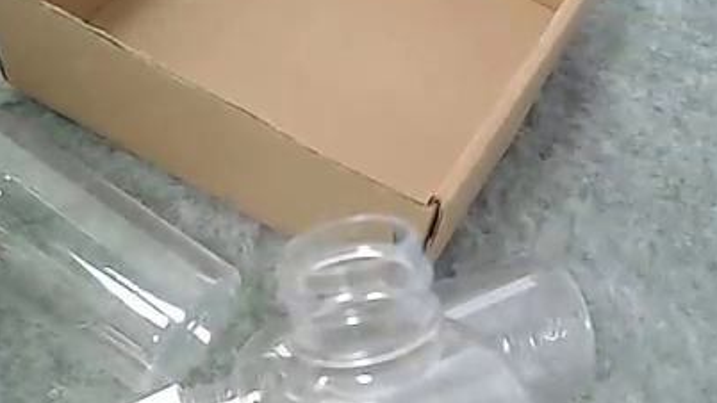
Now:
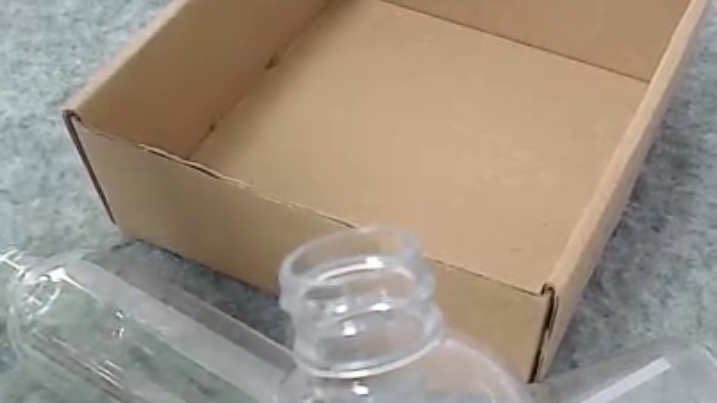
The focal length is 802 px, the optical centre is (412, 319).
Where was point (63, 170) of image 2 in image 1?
out of view
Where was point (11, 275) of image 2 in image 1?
out of view
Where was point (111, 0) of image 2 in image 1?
out of view
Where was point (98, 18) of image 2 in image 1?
out of view
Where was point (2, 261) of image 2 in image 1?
out of view
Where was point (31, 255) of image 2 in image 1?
out of view
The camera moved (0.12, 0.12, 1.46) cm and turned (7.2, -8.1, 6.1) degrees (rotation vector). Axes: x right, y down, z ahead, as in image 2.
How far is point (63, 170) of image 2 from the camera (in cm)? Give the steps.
Same point in image 1: out of view, so can't triangulate
Depth ≈ 31.8 cm
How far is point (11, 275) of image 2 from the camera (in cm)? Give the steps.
Same point in image 1: out of view, so can't triangulate
Depth ≈ 28.5 cm
